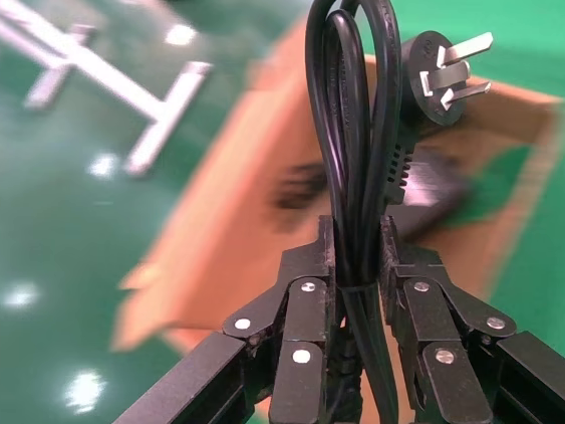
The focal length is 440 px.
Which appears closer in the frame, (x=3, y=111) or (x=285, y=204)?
(x=285, y=204)

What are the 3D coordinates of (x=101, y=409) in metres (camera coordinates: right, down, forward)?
(-0.164, 0.182, 0.413)

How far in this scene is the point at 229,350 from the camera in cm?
10.1

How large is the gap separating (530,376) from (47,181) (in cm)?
59.3

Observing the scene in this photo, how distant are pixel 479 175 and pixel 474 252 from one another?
57mm

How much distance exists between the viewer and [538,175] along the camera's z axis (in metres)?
0.283

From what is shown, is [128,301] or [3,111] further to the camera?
[3,111]

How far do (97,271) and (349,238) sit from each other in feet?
1.288

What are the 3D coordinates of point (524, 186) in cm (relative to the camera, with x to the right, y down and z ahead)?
(16.7, -1.8, 28.5)

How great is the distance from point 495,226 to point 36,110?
606 millimetres

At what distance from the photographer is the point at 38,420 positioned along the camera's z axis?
0.448 meters

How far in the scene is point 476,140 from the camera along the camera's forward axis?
0.312 m

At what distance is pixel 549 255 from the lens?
266 mm

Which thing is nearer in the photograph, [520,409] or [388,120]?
[520,409]

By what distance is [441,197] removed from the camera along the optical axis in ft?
0.986

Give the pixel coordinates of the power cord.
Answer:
(353, 134)

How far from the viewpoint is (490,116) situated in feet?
0.968

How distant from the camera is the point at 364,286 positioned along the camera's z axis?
0.503 ft
